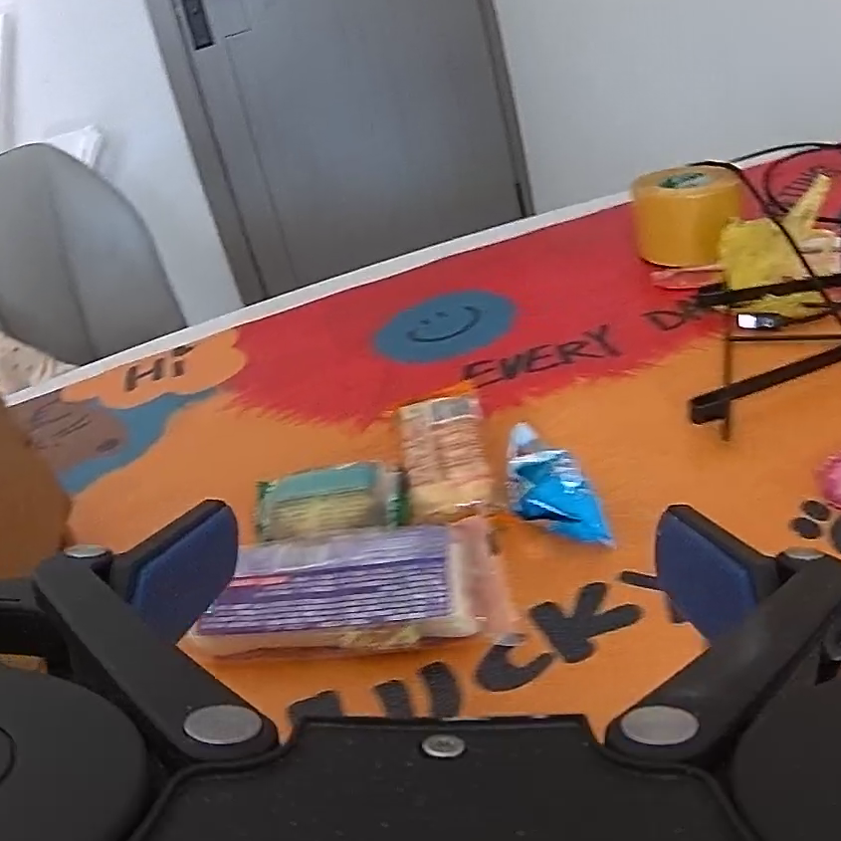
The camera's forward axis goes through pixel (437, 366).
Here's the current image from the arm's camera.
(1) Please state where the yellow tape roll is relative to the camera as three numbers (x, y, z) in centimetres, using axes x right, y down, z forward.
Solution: (15.6, -8.1, 46.2)
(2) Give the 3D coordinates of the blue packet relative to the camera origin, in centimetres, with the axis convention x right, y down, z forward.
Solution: (4.1, 6.2, 29.2)
